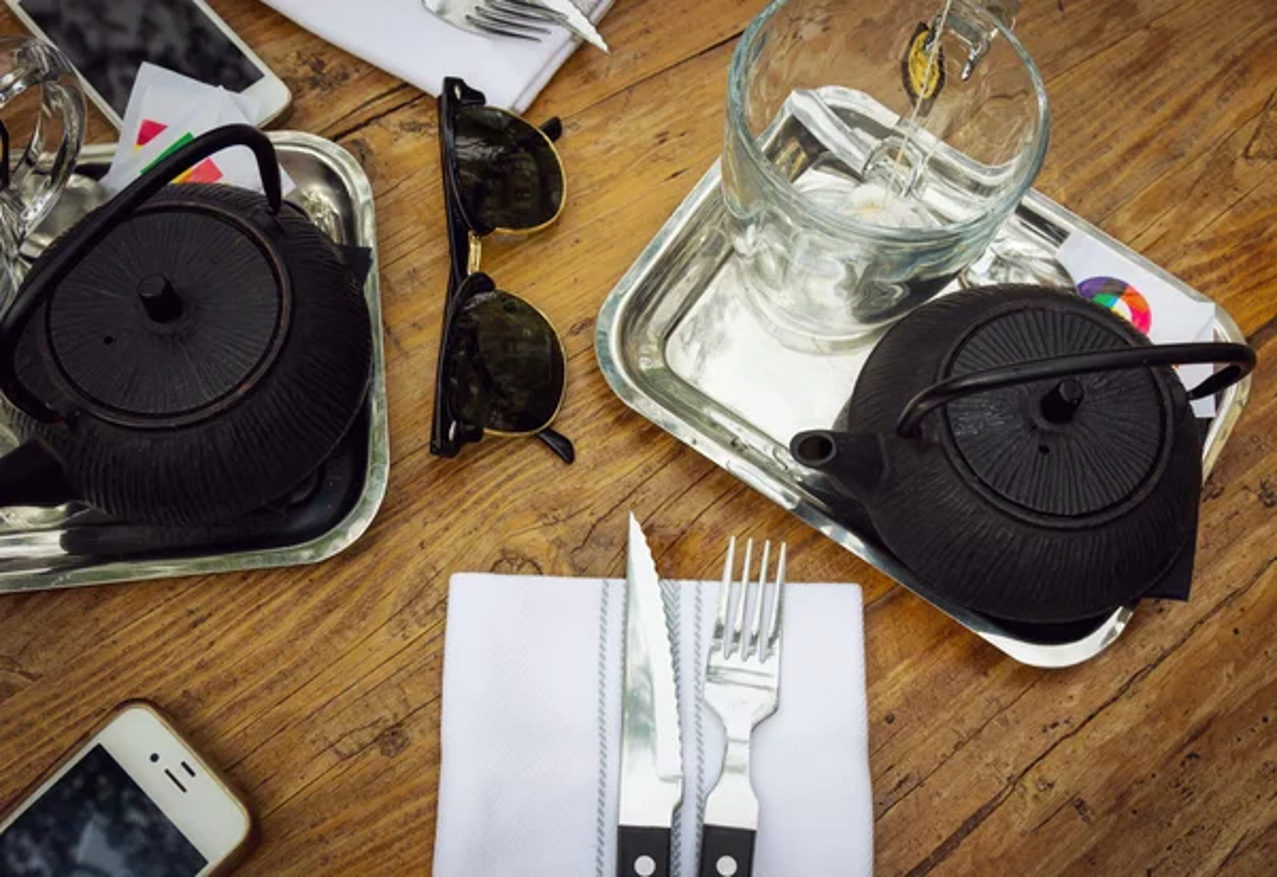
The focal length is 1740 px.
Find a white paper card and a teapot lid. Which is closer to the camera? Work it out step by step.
White paper card: at (181, 122), depth ≈ 66.6 cm
Teapot lid: at (169, 316), depth ≈ 55.9 cm
Comparison: 55.9 < 66.6
Closer: teapot lid
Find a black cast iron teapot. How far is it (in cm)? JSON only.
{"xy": [1029, 452], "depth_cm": 56.0}
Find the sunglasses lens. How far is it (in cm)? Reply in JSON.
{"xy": [505, 365], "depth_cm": 65.1}
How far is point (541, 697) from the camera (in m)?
0.63
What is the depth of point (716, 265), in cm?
68.6
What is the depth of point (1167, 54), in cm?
71.8
